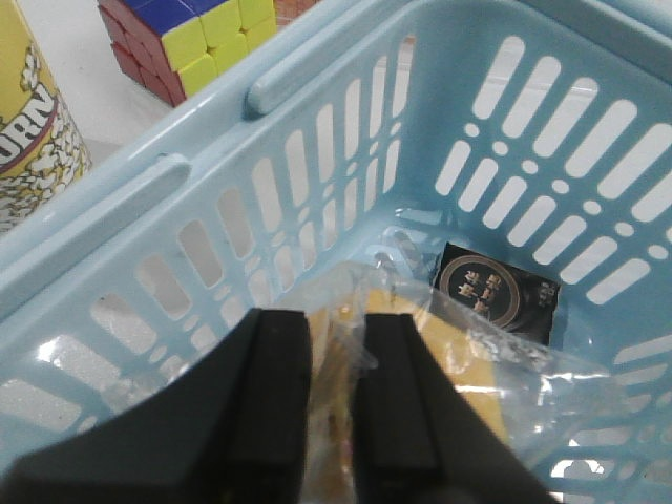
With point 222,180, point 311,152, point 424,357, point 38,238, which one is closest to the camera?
point 424,357

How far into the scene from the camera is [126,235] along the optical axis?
0.562ft

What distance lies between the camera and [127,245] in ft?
0.560

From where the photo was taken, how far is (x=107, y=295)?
0.584ft

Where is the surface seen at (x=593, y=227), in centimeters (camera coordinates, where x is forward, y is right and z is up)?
(27.7, 13.7, 0.1)

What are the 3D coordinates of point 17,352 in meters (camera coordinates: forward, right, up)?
(0.159, -0.098, -0.038)

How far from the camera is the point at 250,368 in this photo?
0.093 meters

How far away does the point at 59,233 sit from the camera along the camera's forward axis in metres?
0.154

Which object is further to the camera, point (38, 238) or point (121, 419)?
point (38, 238)

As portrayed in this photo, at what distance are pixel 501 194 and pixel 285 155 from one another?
15.7 centimetres

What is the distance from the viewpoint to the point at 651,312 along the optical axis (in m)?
0.275

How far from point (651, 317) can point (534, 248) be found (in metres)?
0.072

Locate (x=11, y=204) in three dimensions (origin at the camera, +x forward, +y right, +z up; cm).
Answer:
(31.8, -20.0, 1.5)

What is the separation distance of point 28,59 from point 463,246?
279 millimetres

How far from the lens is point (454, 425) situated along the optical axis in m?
0.079

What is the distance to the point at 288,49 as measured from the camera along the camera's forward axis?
0.627 feet

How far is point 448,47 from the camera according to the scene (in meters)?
0.256

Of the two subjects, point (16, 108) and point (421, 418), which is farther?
point (16, 108)

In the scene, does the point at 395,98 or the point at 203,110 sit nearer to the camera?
the point at 203,110

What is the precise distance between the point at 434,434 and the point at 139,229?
0.423 feet

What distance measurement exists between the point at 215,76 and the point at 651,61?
26.8 centimetres

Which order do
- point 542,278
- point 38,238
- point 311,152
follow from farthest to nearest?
point 542,278, point 311,152, point 38,238

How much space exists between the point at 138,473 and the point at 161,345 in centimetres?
17.8
